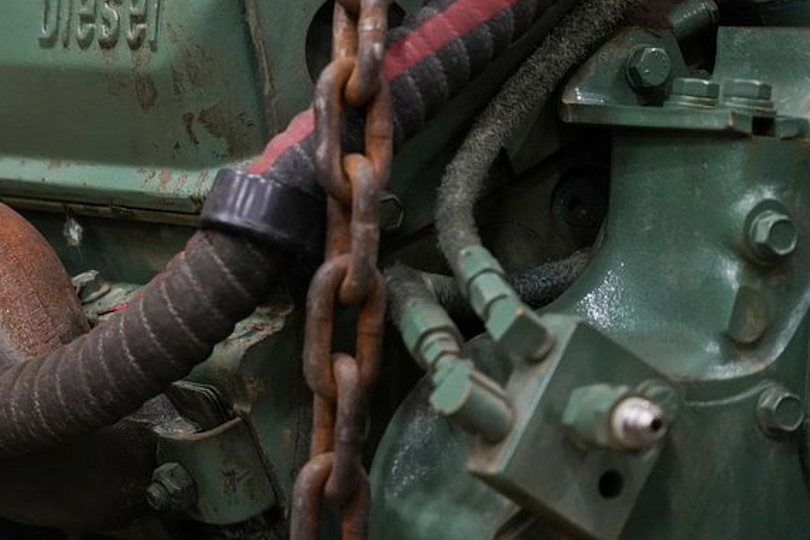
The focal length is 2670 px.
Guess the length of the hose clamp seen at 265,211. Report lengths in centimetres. 5.0
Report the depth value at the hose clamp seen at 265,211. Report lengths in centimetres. 110.3
